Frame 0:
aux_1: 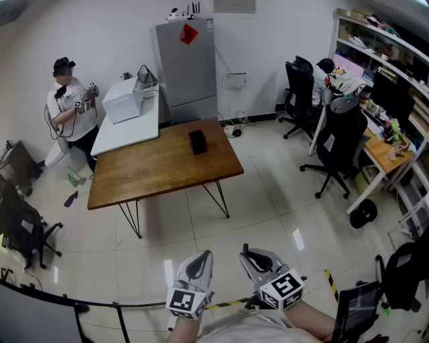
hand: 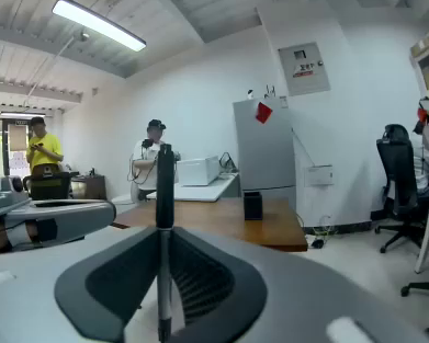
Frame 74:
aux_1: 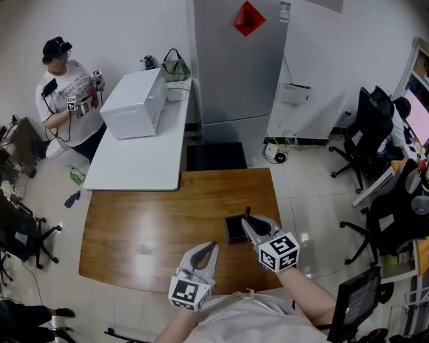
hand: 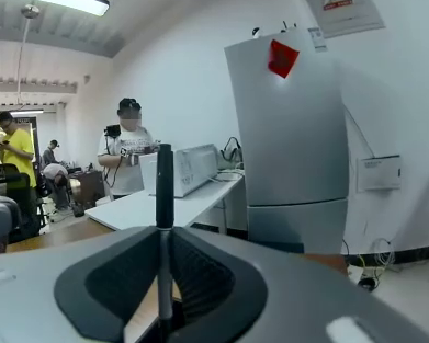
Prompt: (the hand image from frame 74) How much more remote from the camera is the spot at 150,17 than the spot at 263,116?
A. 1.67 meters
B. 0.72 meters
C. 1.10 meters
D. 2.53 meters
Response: B.

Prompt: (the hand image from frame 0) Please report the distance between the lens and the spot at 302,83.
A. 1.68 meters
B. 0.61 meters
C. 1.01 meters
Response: A.

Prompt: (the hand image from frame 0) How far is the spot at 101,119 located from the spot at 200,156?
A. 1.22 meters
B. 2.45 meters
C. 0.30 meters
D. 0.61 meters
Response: B.

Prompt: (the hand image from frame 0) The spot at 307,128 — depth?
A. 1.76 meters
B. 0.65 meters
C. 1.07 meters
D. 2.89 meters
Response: A.

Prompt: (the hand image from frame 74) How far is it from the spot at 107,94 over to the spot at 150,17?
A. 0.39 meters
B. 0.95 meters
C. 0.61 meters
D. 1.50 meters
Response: D.

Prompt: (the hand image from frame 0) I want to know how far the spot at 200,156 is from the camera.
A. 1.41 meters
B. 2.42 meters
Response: B.

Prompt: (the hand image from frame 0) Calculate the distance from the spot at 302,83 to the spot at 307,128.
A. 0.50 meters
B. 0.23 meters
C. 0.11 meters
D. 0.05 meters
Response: A.

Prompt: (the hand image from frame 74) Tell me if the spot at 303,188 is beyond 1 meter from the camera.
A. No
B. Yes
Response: A.

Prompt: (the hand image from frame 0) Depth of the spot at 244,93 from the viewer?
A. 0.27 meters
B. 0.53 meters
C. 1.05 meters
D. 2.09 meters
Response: D.

